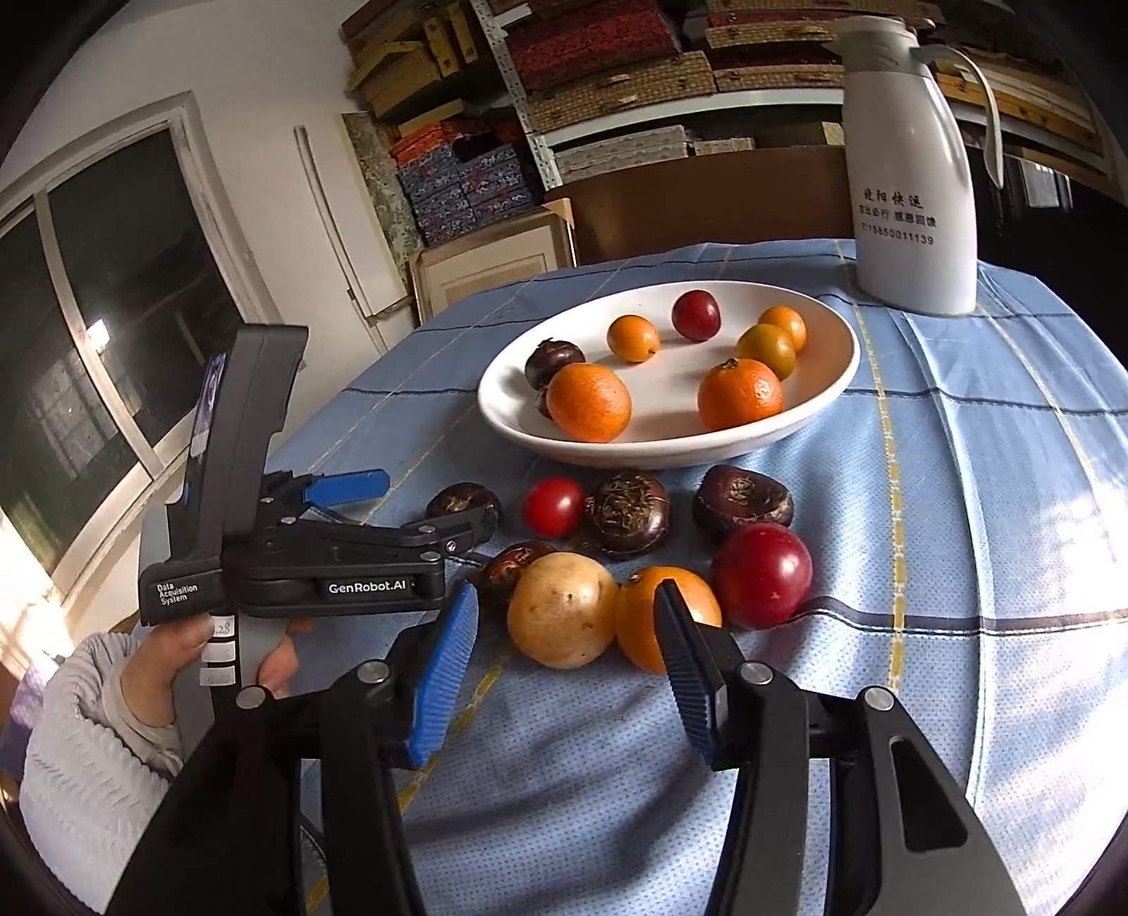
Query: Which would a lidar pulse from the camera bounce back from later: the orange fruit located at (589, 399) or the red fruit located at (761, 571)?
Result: the orange fruit
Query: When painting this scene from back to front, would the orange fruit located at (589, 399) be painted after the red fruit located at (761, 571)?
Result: no
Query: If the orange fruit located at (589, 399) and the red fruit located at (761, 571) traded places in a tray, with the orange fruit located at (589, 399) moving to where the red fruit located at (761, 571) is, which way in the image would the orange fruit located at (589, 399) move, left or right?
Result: right
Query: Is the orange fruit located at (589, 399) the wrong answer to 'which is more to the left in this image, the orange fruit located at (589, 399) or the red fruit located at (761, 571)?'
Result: no
